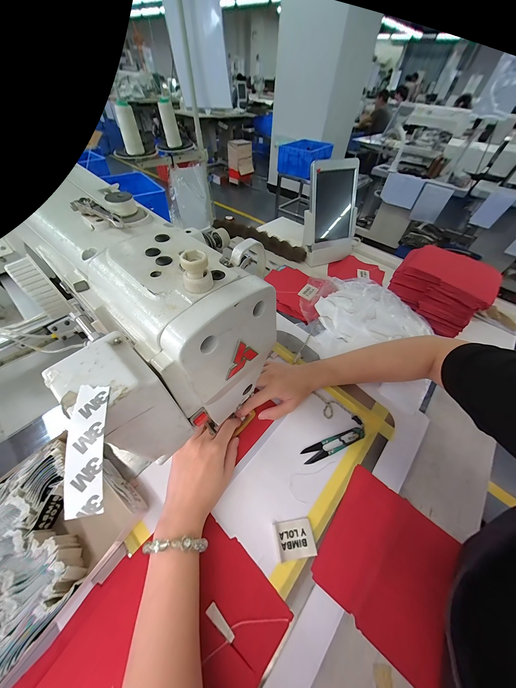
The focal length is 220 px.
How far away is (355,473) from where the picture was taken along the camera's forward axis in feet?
1.024

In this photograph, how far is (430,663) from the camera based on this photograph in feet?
0.745

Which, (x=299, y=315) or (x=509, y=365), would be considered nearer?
(x=509, y=365)

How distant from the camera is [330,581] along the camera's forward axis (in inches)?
9.83

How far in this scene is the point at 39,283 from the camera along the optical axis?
0.227m

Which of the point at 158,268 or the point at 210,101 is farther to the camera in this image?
the point at 210,101

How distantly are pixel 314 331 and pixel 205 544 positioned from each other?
39.0 cm

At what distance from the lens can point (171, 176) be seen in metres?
0.752

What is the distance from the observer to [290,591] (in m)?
0.239

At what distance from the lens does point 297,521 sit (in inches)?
10.89

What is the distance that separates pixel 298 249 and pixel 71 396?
2.167ft

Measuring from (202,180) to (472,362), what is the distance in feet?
3.165

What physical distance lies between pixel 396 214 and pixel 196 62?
7.443ft

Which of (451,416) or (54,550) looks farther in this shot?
(451,416)

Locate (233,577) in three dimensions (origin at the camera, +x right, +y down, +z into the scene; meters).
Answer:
(-0.028, 0.264, 0.245)

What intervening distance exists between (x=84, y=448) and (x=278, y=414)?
0.877 feet

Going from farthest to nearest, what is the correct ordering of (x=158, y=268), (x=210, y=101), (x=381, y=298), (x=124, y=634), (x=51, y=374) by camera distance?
(x=210, y=101) > (x=381, y=298) > (x=124, y=634) > (x=158, y=268) > (x=51, y=374)

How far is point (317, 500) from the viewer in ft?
0.956

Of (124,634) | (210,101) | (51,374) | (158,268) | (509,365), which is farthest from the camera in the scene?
(210,101)

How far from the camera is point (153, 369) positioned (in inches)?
5.50

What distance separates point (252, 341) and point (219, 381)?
0.143 feet

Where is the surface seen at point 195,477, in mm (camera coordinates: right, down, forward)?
(-74, 158, 257)

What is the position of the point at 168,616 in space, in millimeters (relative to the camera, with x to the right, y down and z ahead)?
(-77, 233, 186)
